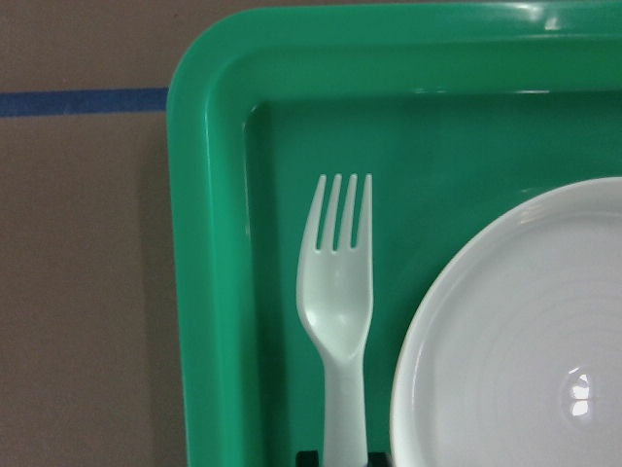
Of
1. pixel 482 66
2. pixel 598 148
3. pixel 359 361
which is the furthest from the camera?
pixel 598 148

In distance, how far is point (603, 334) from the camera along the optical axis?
0.189 meters

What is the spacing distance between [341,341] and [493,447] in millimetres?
88

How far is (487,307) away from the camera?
186 mm

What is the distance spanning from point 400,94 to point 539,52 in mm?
52

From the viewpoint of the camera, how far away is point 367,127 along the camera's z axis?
0.615 feet

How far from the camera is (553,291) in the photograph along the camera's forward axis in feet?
0.615

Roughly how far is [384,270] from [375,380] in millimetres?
46

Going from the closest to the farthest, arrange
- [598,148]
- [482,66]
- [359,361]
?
[359,361], [482,66], [598,148]

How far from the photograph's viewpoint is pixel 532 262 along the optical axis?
0.608ft

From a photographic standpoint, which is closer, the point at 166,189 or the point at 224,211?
the point at 224,211

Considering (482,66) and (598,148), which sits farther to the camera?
(598,148)

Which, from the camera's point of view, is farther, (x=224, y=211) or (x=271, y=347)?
(x=271, y=347)

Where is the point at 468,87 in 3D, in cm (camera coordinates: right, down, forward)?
(6.5, -6.1, 18.4)

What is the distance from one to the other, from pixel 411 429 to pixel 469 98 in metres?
0.138

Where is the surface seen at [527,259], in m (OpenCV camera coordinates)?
(0.089, 0.010, 0.185)

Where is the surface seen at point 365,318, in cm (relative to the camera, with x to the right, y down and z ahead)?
(2.0, 3.0, 16.1)

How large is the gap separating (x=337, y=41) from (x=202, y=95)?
1.97 inches

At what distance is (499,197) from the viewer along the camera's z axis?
191 millimetres

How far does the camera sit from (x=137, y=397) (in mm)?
188

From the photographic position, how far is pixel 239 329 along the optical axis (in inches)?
6.73

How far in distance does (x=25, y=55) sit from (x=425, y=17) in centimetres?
15.8

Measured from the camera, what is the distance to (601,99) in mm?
192
